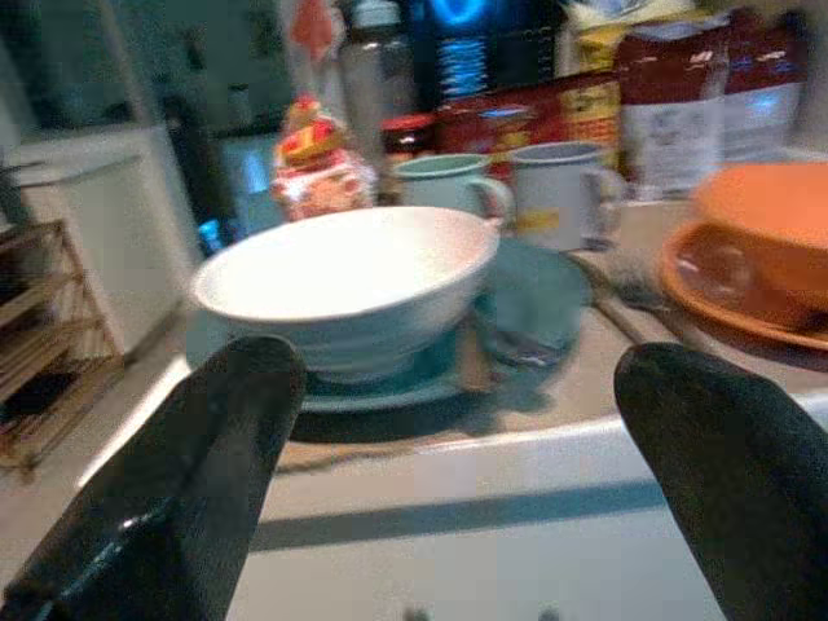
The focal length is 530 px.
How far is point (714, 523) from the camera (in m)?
0.075
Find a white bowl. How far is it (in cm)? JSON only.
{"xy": [364, 285], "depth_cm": 32.0}
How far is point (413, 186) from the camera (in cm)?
42.7
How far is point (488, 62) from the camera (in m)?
0.670
